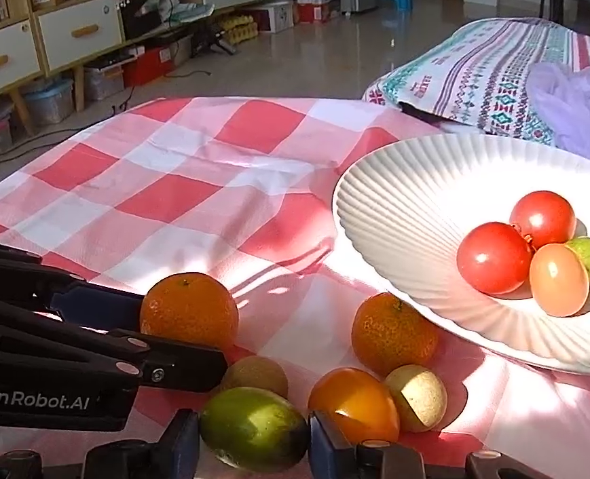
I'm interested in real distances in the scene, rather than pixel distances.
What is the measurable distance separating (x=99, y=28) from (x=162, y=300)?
5.649 ft

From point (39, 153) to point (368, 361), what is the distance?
1431 millimetres

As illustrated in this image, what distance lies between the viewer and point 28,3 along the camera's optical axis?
4.310 ft

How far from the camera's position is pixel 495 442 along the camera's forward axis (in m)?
0.174

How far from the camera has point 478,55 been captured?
17.85 inches

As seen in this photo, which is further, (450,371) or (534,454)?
(450,371)

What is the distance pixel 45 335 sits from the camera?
0.410 ft

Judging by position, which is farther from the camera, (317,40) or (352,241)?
(317,40)

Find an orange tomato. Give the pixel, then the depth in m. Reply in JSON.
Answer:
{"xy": [353, 402], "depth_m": 0.166}

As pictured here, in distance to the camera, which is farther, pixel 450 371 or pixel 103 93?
pixel 103 93

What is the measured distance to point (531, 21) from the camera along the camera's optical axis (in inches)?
28.29

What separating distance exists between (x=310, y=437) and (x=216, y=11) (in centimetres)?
234.8

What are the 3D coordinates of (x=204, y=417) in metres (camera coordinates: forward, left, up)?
(0.131, 0.025, -0.048)

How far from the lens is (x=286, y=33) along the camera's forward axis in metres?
2.604

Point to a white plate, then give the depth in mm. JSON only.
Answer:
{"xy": [393, 197], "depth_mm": 281}

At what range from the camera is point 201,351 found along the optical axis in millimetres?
172

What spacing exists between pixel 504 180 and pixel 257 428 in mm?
250

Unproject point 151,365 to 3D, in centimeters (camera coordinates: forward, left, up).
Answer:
(15.6, 4.6, -4.0)

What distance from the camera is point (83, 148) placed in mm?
412
